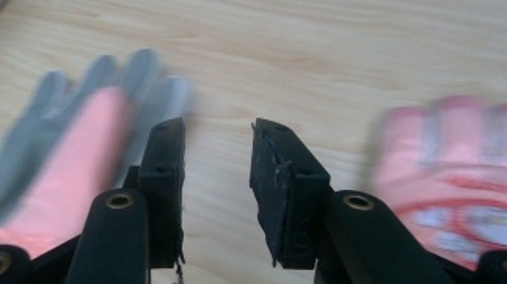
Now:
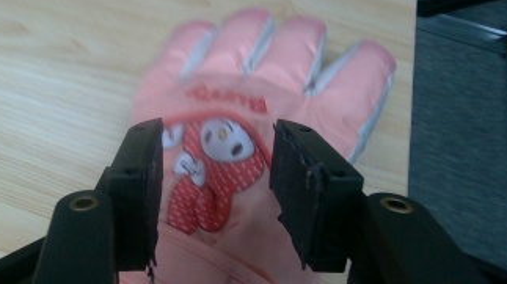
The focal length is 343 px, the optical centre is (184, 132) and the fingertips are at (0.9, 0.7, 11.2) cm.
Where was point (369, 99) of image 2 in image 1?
out of view
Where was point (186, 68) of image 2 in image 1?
[421, 154]
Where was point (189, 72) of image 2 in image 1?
[430, 160]
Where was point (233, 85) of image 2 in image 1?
[492, 176]
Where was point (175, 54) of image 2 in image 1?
[405, 141]
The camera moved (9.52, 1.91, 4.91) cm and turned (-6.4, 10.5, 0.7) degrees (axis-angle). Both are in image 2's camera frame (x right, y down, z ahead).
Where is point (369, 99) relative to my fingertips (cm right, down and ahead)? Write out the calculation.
Same point in image 1: out of view, so can't triangulate
Depth by eye ≈ 13.9 cm
Right of the camera = (x - centre x) * depth / focal length = (369 - 184) * 13.9 / 343 = 7.5 cm
Down from the camera = (y - centre y) * depth / focal length = (99 - 132) * 13.9 / 343 = -1.3 cm
Offset = (right, down, depth) - fingertips = (7.5, -1.3, 13.9) - (0.9, 0.7, 11.2) = (6.6, -2.0, 2.7) cm
Between the fingers? no
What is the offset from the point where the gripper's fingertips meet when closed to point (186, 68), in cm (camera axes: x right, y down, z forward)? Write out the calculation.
Same point in image 1: (421, 154)
Lens distortion: small
Corrected for the turn = (421, 154) rotated by (6.4, -10.5, -0.7) degrees = (338, 113)
Shift in x = 338 - 186 = 152 px
Pixels from centre = 338 - 184 = 154 px
Depth = (focal length * move right - pixels from centre * move ahead) / shift = (343 * 9.52 - 154 * 4.91) / 152 = (3265.36 - 756.14) / 152 = 2509.22 / 152 = 16.5 cm
Right of the camera = (x - centre x) * depth / focal length = (186 - 184) * 16.5 / 343 = 0.1 cm
Down from the camera = (y - centre y) * depth / focal length = (68 - 132) * 16.5 / 343 = -3.1 cm
Offset = (right, down, depth) - fingertips = (0.1, -3.1, 16.5) - (0.9, 0.7, 11.2) = (-0.8, -3.8, 5.3) cm
Between the fingers? no
